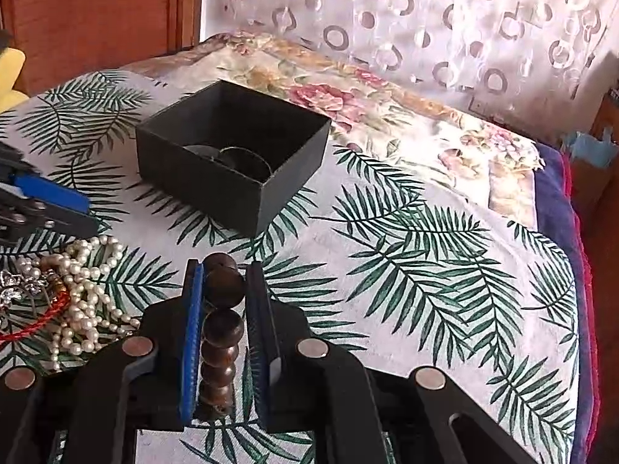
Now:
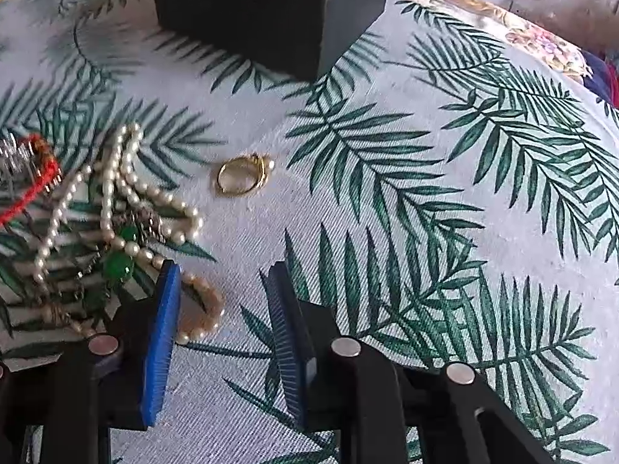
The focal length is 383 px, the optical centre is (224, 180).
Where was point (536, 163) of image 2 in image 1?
[426, 295]
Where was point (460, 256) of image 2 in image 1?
hidden
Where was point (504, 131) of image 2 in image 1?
[402, 271]
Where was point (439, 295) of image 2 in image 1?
hidden
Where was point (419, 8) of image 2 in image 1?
[354, 156]
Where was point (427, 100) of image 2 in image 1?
[341, 250]
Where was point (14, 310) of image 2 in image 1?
hidden
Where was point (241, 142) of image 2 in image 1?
hidden
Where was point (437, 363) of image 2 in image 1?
hidden
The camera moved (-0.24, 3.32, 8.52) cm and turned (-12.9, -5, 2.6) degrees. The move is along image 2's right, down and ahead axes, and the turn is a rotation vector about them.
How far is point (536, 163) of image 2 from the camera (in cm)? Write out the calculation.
Match in image 1: (426, 295)
Lens distortion: too large to triangulate
Depth by eye ≈ 16.7 cm
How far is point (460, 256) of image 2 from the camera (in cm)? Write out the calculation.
Match in image 1: hidden, so can't triangulate
Depth by eye ≈ 13.8 cm
